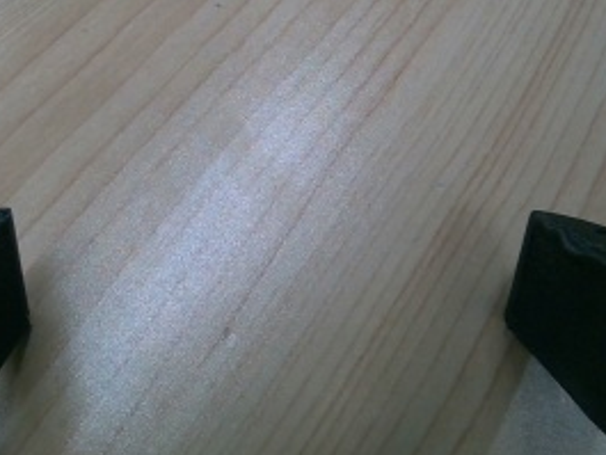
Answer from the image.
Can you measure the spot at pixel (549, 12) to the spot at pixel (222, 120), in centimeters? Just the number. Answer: 9.3
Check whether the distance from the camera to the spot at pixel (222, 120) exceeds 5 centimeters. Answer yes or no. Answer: Yes.
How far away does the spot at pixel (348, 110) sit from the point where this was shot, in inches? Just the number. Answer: 4.7
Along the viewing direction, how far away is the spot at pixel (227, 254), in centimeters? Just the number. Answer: 10.2
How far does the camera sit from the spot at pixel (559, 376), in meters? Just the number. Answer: 0.083
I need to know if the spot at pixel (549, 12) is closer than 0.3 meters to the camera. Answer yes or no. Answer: Yes.
